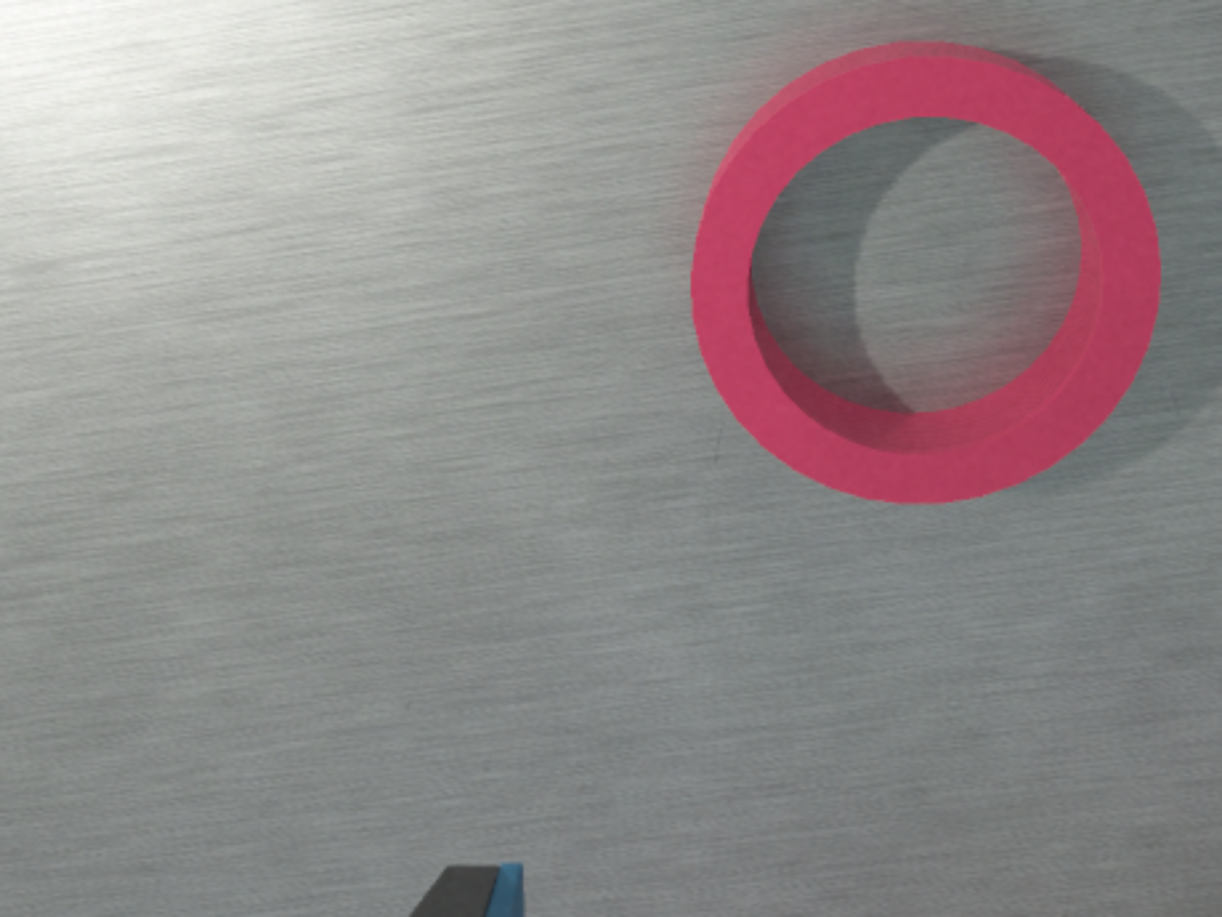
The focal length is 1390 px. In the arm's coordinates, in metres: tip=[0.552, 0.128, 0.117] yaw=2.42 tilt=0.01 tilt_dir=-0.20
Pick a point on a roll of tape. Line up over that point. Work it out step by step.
Roll of tape: at (994, 421)
Going straight down, the gripper lands at: (869, 342)
Offset right in the picture ≈ 0.028 m
Offset up in the picture ≈ -0.013 m
Picture right, in the arm's axes = (cos(yaw), sin(yaw)) = (cos(2.42), sin(2.42)) = (-0.751, 0.661)
Picture up, in the arm's axes = (-sin(yaw), cos(yaw)) = (-0.661, -0.751)
Move = offset right * picture right + offset up * picture up = 0.028 * (-0.751, 0.661) + (-0.013) * (-0.661, -0.751) = (-0.012, 0.028) m
Target = tip + move = (0.552, 0.128) + (-0.012, 0.028) = (0.540, 0.156) m
Distance to move = sqrt((-0.012)^2 + 0.028^2) = 0.030 m
Lined up before moving (within 0.02 m)? 0.030 >= 0.02, so no
